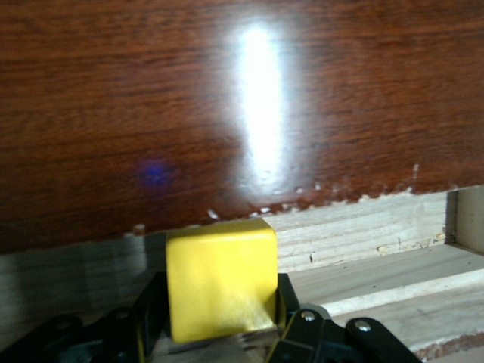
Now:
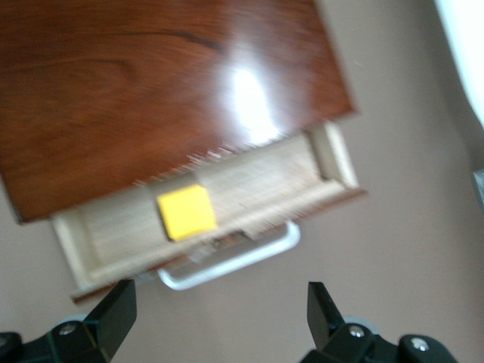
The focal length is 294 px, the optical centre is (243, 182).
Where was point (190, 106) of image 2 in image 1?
[368, 31]
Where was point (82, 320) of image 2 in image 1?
on the gripper
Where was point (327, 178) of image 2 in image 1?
[460, 243]
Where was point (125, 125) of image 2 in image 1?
[157, 26]
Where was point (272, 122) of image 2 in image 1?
out of view
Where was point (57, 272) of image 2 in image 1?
out of view
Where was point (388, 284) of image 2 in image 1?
out of view
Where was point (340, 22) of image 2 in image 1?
out of view
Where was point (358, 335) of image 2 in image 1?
on the gripper
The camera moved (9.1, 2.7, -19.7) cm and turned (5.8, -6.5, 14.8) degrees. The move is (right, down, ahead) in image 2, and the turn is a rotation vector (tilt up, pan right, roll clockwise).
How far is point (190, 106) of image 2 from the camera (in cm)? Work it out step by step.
Same point in image 1: (368, 31)
Lens distortion: small
With the camera's turn undone = (368, 31) rotated by (-5.8, 6.5, -14.8) degrees = (362, 30)
Parallax in x = 362 − 190 = 172 px
Pixels from centre = 362 − 243 = 119 px
Depth = (focal length × move right − pixels from centre × move ahead) / parallax = (294 × 9.1 − 119 × (-19.7)) / 172 = (2675.4 − (-2344.3)) / 172 = 5019.7 / 172 = 29.2 cm
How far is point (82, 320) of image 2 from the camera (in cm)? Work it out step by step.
Same point in image 1: it moves with the camera, so can't triangulate
Depth ≈ 11.3 cm
